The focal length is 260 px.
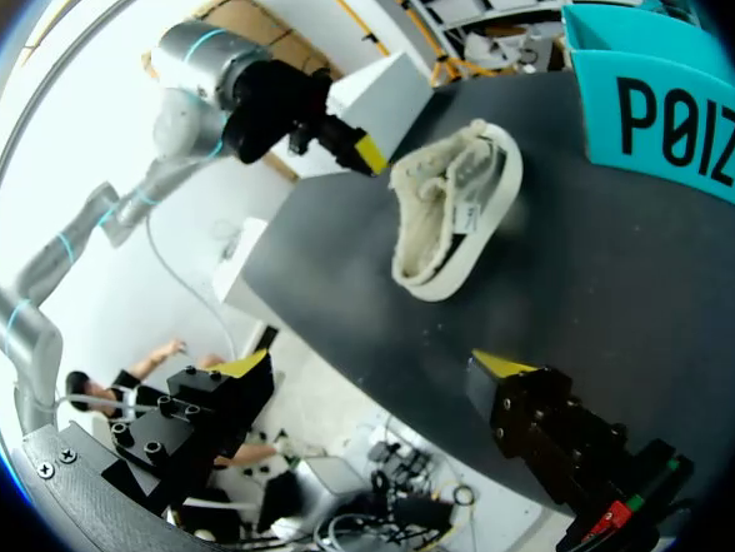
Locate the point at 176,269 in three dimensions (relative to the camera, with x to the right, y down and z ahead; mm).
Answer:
(-1138, -23, 1285)

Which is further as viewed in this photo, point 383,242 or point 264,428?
point 264,428

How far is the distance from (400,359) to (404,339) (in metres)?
0.024

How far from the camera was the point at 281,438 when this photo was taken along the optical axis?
1319 millimetres

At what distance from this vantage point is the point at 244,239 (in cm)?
132.9

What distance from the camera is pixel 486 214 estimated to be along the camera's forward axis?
26.8 cm

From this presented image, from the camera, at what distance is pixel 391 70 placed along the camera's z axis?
0.451 m

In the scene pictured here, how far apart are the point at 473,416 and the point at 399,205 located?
12.82 inches

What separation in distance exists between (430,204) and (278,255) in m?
0.431

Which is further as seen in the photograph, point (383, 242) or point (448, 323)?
point (383, 242)

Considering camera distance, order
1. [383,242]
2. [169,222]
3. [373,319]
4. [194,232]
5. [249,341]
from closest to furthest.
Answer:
[373,319]
[383,242]
[169,222]
[194,232]
[249,341]

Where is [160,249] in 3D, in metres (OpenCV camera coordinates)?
(-1.200, -0.135, 1.186)

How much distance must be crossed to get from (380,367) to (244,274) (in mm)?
566

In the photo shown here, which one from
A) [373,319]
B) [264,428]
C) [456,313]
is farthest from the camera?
[264,428]

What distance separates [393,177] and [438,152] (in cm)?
6.2

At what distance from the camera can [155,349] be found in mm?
1275

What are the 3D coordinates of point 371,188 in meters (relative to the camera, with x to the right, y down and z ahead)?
(0.008, -0.168, 0.491)

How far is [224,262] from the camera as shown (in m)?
1.411

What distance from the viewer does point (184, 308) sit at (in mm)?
1371

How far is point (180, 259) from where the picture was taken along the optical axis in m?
1.287

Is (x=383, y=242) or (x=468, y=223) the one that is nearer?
(x=468, y=223)

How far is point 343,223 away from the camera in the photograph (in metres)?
0.494

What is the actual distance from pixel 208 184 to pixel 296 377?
1274 millimetres
